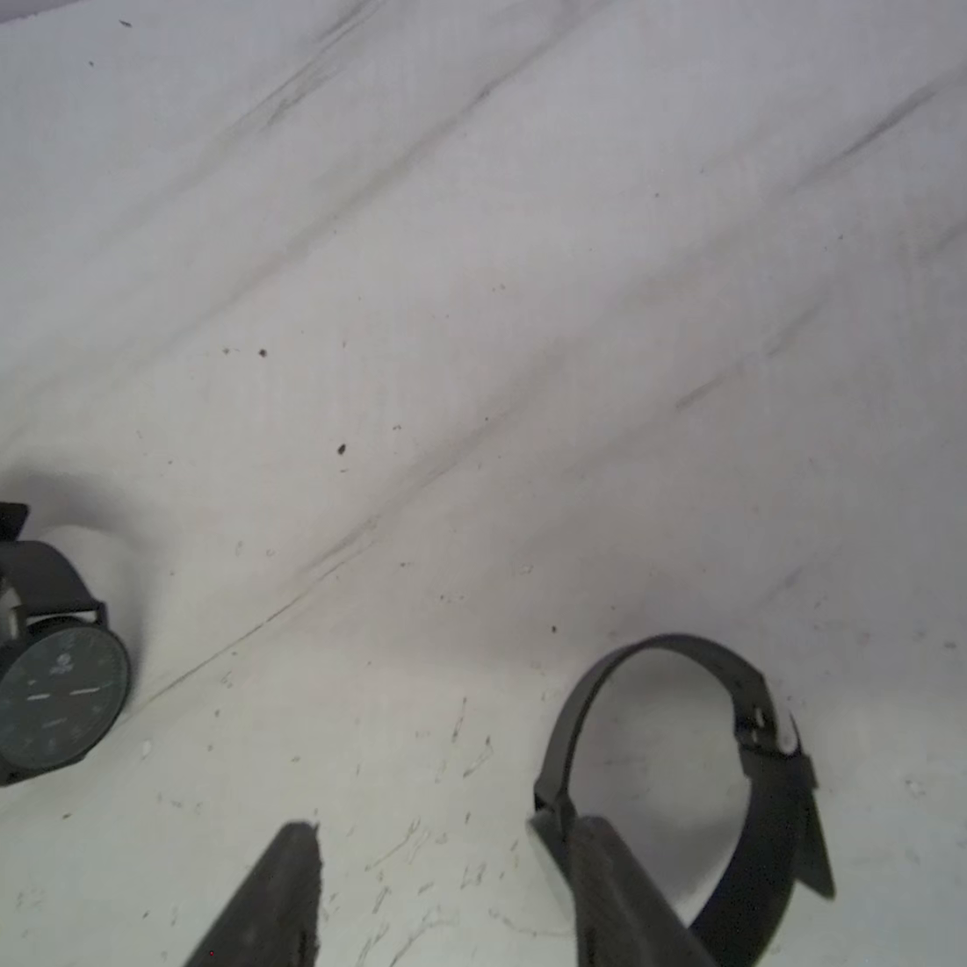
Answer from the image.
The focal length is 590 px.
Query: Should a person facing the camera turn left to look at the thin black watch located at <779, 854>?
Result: Yes.
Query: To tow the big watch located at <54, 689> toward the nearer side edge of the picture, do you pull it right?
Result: No.
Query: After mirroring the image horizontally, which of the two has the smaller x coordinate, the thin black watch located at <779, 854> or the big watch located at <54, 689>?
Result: The thin black watch.
